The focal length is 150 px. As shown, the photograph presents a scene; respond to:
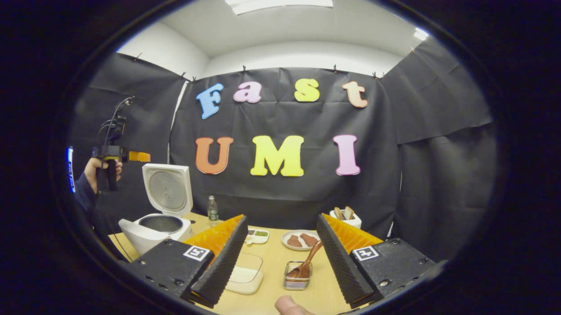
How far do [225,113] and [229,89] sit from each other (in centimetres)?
24.9

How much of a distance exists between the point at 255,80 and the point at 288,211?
1147mm

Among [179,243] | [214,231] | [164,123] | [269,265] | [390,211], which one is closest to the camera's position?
[179,243]

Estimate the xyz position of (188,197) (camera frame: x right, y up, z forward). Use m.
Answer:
(-0.350, -0.170, 0.446)

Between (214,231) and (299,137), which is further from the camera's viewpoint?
(299,137)

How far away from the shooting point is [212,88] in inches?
39.50

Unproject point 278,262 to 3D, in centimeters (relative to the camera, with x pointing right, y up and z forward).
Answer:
(-0.7, -45.0, 40.4)

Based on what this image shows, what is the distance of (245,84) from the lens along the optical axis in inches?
39.45

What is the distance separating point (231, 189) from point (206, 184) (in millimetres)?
207

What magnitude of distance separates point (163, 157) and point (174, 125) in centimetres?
32.3

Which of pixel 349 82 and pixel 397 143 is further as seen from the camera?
pixel 349 82

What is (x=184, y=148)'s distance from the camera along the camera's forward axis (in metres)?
0.944

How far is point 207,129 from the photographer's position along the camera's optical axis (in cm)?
98.1

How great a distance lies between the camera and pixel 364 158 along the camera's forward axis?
85.2 cm

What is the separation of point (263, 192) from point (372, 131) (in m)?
0.901

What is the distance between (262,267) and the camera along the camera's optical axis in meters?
0.365

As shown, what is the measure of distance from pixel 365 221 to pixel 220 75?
1810mm

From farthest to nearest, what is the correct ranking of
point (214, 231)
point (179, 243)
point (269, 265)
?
point (269, 265) > point (214, 231) > point (179, 243)

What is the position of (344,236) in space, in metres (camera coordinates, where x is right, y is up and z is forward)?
(0.054, -0.074, 0.093)

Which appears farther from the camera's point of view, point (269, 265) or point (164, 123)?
point (164, 123)

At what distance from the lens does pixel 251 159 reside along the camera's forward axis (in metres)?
0.941

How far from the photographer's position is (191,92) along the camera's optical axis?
1.008 metres

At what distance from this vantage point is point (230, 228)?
11.4 centimetres
